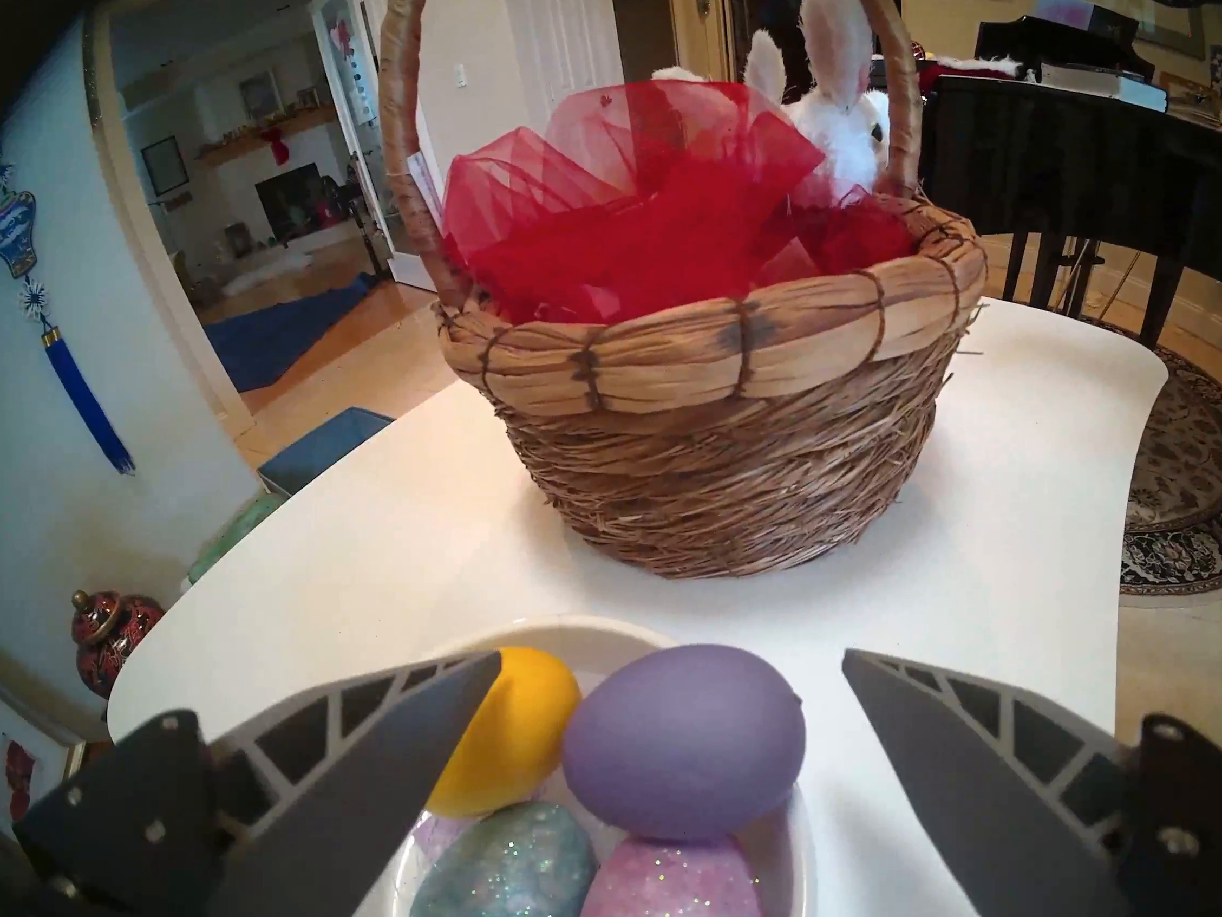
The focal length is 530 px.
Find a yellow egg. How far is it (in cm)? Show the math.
Pixel: (504, 758)
Endpoints: (477, 815), (553, 656)
Apparent size = sqrt((553 - 477)^2 + (815 - 656)^2) = 176 px
Real size: about 4.4 cm
Distance = focal length * real size / apparent size = 530 * 4.4 / 176 = 13.2 cm
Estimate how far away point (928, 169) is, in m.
1.00
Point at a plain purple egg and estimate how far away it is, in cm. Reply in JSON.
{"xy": [687, 746], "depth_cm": 9.9}
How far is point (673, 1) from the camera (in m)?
3.41
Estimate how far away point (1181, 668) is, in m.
0.91
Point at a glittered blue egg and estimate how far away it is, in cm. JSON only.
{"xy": [494, 914], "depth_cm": 10.3}
